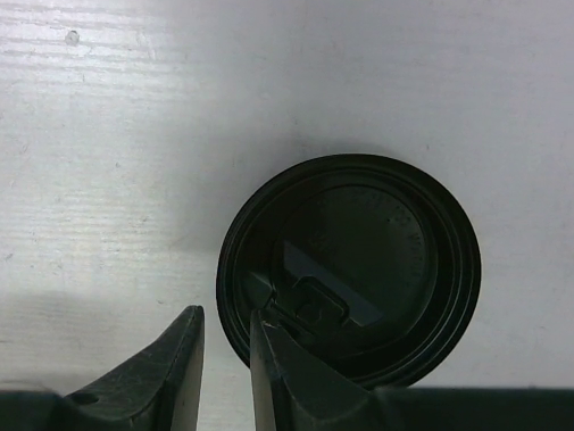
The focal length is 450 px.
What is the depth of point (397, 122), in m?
0.16
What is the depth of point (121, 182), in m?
0.17
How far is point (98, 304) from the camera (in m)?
0.19
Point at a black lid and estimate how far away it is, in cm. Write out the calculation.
Position in the image: (354, 246)
Endpoints: (224, 243), (478, 291)
Span in the image = sqrt((478 - 224)^2 + (291 - 243)^2) = 258 px
Actual span: about 9.1 cm
Distance = focal length * actual span / span in the image = 450 * 9.1 / 258 = 15.9 cm
